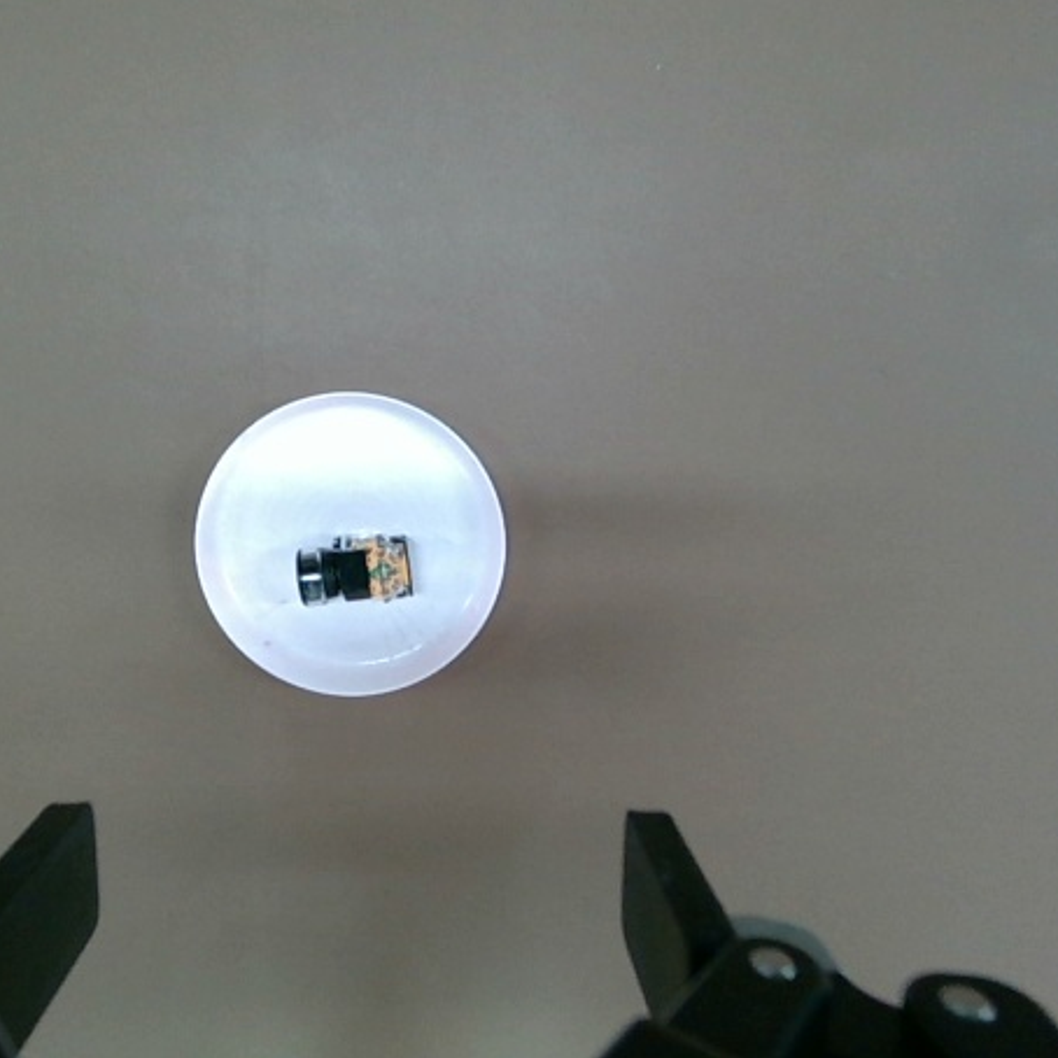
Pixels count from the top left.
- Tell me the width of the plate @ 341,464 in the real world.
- 18.6 centimeters
